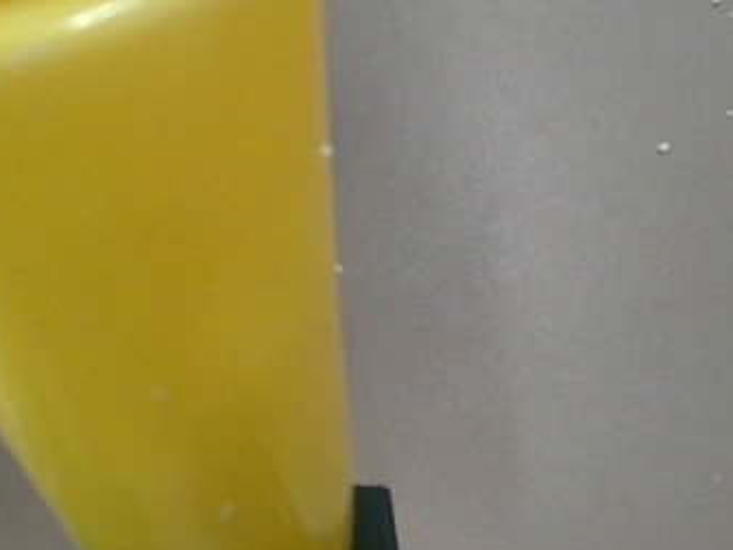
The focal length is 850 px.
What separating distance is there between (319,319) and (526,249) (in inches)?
6.03

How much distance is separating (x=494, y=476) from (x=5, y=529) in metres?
0.129

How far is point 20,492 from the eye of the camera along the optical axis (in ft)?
0.741

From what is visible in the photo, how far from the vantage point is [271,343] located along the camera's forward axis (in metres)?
0.076

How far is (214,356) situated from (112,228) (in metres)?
0.018

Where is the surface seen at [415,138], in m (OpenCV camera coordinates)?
(0.015, -0.042, 0.258)

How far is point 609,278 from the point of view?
0.778 feet

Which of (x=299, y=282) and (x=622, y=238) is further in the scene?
(x=622, y=238)

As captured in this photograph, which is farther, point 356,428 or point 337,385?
point 356,428

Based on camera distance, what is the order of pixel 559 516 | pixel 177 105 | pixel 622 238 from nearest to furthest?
1. pixel 177 105
2. pixel 559 516
3. pixel 622 238

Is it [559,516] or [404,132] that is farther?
[404,132]

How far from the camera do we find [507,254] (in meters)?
0.242

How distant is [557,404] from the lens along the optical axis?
225 mm

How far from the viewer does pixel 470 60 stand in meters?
0.268

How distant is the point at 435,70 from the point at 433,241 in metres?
0.059

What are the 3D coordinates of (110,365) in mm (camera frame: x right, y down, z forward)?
(-20, 7, 66)

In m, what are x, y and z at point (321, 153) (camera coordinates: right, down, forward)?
(-0.004, -0.011, 0.074)

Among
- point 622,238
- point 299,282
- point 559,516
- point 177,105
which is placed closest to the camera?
point 177,105

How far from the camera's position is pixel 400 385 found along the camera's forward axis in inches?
9.03

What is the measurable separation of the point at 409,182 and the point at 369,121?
0.98 inches

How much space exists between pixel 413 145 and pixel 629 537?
0.124 metres

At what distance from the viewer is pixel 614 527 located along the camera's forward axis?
0.213 meters

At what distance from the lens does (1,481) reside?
227mm
